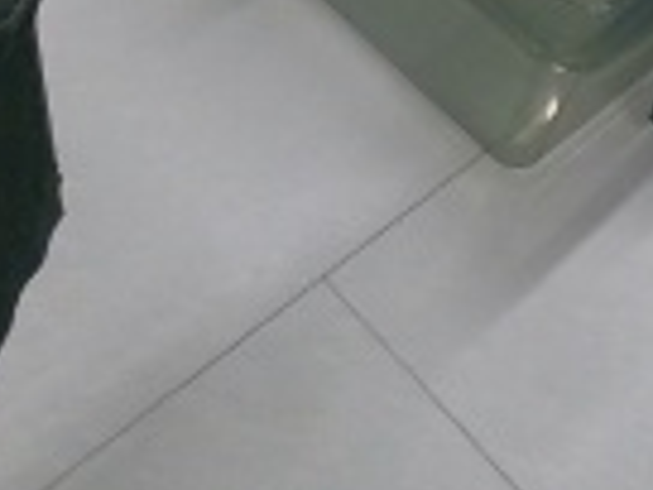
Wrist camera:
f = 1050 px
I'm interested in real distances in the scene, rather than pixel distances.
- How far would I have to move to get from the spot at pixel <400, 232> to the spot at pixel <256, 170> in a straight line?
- 2.4 centimetres
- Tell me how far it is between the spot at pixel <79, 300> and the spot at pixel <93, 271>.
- 0.5 centimetres
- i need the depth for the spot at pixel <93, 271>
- 14.8 centimetres
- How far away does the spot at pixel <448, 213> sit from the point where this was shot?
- 15.6 centimetres
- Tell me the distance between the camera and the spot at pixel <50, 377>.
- 14.1 centimetres
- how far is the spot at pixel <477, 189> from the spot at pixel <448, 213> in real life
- 0.6 centimetres
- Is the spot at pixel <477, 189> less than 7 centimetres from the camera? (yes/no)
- no
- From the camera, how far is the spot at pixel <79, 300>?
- 14.6 centimetres
